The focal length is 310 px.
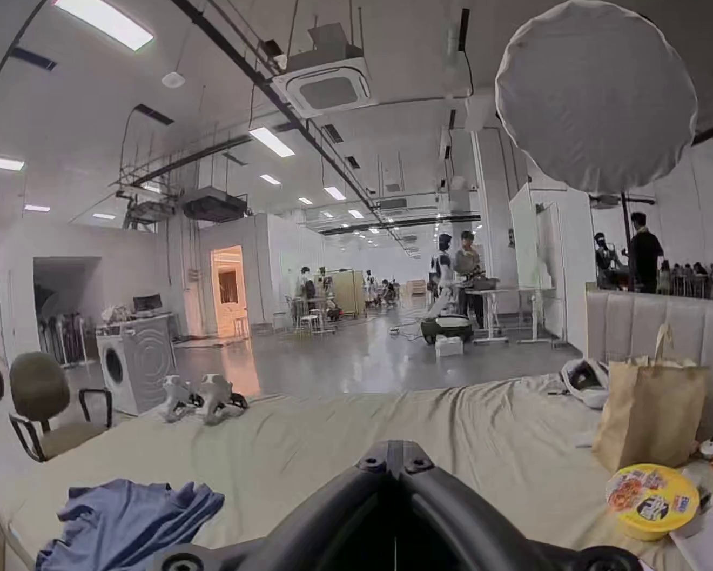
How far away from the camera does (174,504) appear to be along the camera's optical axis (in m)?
0.476

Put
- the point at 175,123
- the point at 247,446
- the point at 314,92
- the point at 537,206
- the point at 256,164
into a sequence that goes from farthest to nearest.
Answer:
the point at 256,164
the point at 175,123
the point at 537,206
the point at 314,92
the point at 247,446

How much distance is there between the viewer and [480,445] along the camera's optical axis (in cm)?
67.4

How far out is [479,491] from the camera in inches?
19.56

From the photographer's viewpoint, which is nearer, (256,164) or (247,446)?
(247,446)

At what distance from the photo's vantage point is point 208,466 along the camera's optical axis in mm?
694

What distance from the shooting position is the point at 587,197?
2161 millimetres

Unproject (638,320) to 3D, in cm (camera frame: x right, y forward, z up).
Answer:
(86.6, 67.3, -8.5)

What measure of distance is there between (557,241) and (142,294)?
8428 millimetres

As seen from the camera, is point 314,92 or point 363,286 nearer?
point 314,92

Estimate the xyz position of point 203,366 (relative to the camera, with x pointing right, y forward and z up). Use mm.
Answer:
(-2472, 4461, -1219)

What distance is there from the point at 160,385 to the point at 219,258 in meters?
5.905

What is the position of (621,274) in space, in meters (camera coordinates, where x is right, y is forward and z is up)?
(3.223, 2.833, 0.233)

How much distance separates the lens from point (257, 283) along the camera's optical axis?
7.544 m

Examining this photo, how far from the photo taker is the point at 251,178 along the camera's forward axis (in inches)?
313.52

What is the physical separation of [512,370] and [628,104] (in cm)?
253.4

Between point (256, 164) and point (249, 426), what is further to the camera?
point (256, 164)

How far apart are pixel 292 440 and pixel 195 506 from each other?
38.4 cm

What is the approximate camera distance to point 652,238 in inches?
108.12

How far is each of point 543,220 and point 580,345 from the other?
1.889 meters

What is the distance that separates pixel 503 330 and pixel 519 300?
2.740 ft

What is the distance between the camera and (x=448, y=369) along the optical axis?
3037mm

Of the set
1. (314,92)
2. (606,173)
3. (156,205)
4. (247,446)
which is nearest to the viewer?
(247,446)
